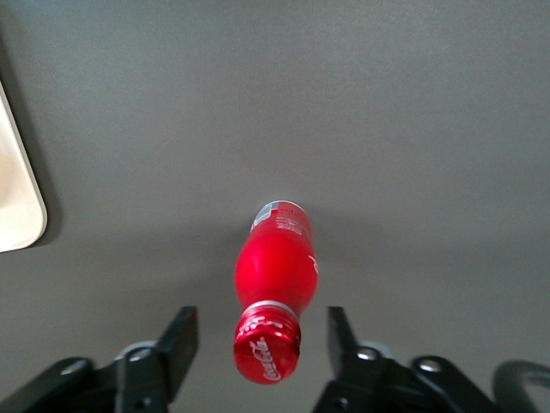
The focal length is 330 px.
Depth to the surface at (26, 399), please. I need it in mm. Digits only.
88
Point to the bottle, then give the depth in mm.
(276, 276), 171 millimeters
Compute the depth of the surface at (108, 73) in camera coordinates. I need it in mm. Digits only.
282
